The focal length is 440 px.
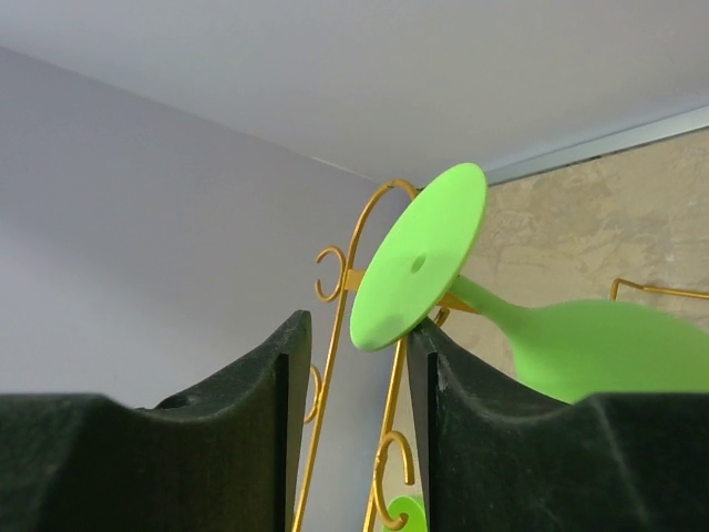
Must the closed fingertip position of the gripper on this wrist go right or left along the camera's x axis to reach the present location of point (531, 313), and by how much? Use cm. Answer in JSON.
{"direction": "right", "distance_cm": 7.4}

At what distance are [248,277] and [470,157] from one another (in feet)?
1.30

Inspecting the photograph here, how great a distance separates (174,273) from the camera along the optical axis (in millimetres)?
663

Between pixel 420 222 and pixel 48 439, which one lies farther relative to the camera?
pixel 420 222

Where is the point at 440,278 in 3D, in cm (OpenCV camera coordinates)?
(2.4, 0.2, 13.2)

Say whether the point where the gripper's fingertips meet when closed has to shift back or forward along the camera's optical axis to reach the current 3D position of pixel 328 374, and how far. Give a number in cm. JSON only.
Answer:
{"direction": "forward", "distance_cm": 10.8}

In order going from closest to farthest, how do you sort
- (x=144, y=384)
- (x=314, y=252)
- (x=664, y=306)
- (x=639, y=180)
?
(x=664, y=306)
(x=639, y=180)
(x=144, y=384)
(x=314, y=252)

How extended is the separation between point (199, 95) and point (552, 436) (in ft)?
2.21

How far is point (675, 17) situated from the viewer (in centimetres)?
33.5

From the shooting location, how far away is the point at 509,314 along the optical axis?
184 mm

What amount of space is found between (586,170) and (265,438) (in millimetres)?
538

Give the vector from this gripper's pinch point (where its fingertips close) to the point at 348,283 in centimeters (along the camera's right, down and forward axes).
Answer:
(-0.6, -1.0, 9.5)

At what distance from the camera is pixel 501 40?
0.40 metres

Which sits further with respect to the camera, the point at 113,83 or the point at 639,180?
the point at 113,83

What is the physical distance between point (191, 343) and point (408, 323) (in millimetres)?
614

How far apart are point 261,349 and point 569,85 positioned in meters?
0.46

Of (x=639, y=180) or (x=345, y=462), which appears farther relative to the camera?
(x=345, y=462)

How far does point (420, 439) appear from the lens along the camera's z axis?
0.12 meters

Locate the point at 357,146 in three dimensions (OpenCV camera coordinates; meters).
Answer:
(-0.007, -0.200, 0.696)

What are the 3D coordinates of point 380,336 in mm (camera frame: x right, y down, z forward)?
(6, 21, 145)

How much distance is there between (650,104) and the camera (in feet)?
1.44

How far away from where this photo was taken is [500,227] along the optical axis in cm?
61.6

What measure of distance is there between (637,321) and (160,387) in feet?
2.14

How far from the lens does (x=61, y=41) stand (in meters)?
0.53

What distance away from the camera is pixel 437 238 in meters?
0.15

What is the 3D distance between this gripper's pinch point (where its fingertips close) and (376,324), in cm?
1.0

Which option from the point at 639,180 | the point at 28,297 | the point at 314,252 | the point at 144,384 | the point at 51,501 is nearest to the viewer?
the point at 51,501
